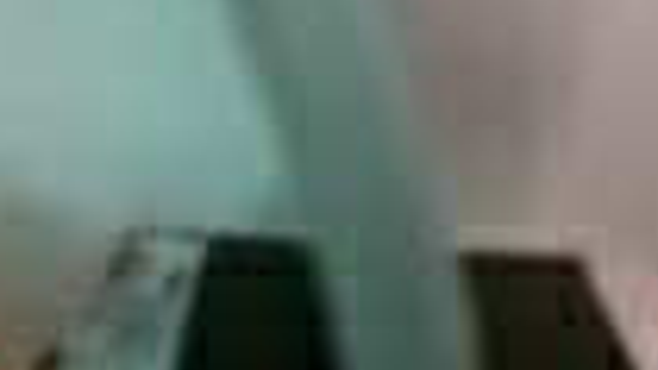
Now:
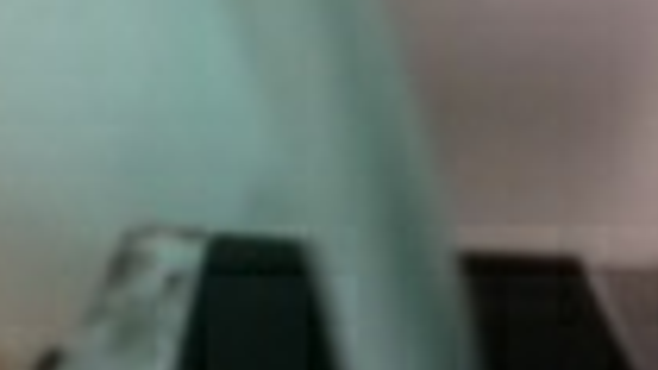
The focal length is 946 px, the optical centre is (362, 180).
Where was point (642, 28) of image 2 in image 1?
out of view
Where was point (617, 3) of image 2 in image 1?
out of view
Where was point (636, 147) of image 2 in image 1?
out of view
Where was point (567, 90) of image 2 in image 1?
out of view
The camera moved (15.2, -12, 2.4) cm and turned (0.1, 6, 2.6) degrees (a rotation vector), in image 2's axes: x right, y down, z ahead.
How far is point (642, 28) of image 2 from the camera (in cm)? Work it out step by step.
Same point in image 1: out of view, so can't triangulate
Estimated depth: about 16.2 cm
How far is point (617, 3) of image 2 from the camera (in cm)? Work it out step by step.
Same point in image 1: out of view, so can't triangulate
Estimated depth: about 16.1 cm
